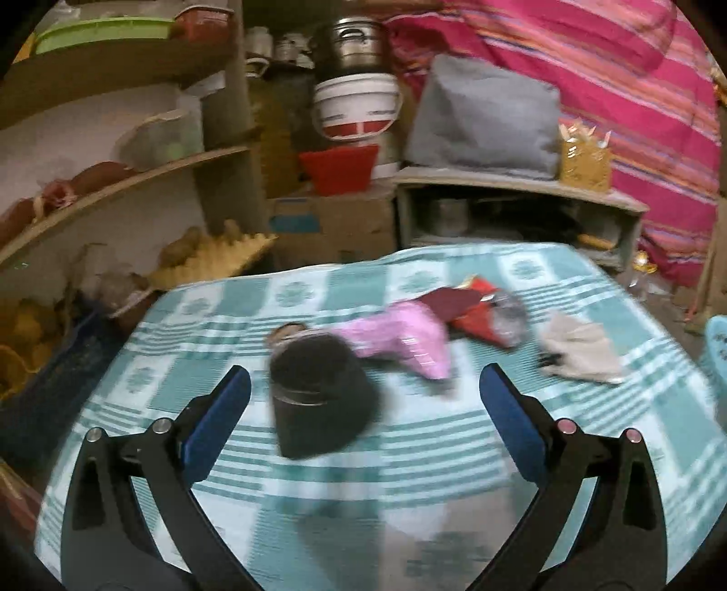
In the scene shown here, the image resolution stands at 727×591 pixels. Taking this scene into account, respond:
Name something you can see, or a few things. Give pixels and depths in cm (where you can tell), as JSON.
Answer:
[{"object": "dark cylindrical container", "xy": [318, 404], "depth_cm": 13.9}, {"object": "light blue perforated plastic basket", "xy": [718, 345]}]

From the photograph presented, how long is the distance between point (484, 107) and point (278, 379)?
811 millimetres

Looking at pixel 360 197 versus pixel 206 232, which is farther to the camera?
pixel 206 232

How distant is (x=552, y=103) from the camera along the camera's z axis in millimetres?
513

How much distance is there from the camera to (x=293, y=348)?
17.3 cm

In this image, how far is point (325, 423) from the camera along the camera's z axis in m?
0.151

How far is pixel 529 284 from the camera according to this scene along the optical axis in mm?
322

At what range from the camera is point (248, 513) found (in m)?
0.129

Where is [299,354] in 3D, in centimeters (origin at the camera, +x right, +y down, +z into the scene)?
(-4.0, 4.0, 16.8)

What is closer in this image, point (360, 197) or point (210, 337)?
point (210, 337)

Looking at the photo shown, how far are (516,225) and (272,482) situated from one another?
94.5 centimetres

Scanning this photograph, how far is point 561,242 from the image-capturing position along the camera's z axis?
0.652 m

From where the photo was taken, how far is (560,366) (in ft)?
0.618

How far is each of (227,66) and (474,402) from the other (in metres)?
0.879

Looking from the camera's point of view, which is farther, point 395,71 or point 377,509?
point 395,71

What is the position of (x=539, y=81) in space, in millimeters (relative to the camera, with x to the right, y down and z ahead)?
(494, -585, 505)

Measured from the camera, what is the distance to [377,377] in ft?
0.762

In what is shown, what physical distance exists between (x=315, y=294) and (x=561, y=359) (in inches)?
11.34
